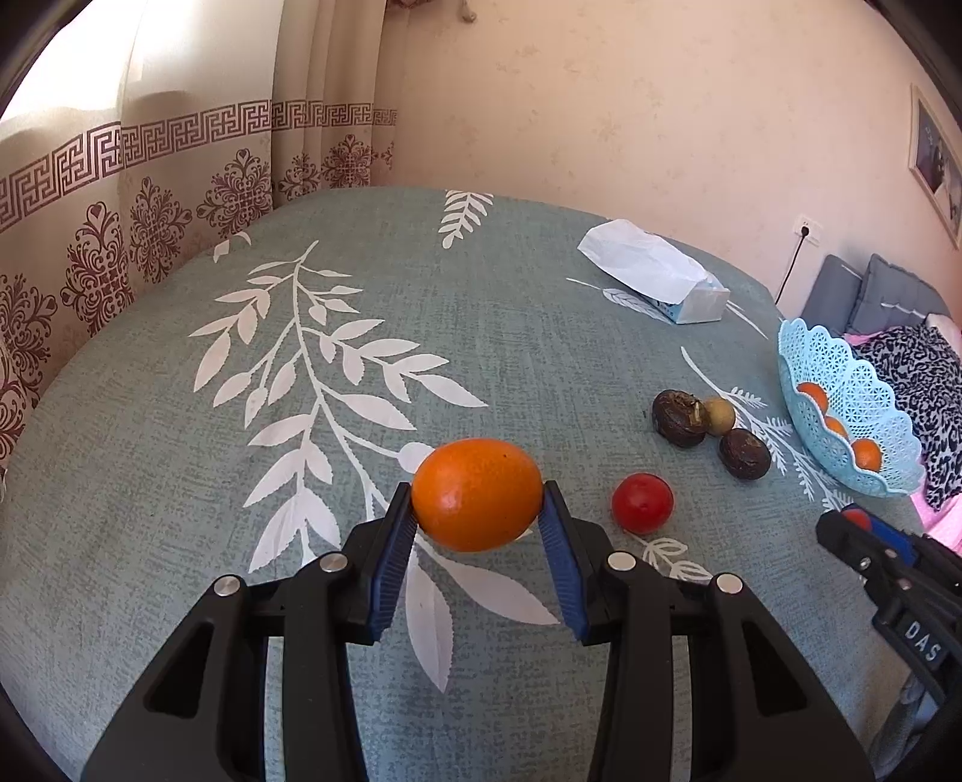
If the robot clears objects from left to right in the image, which does it pick first, the orange fruit at [475, 492] or the red tomato at [643, 500]?
Answer:
The orange fruit
If my eyes are on the small tan fruit at [719, 408] and I'm where the camera is, should I glance right or left to spot the orange fruit at [475, 492]?
Answer:
Left
If a sonar at the camera pinged, whose echo would come back first, the red tomato at [643, 500] or the orange fruit at [475, 492]?
Answer:
The orange fruit
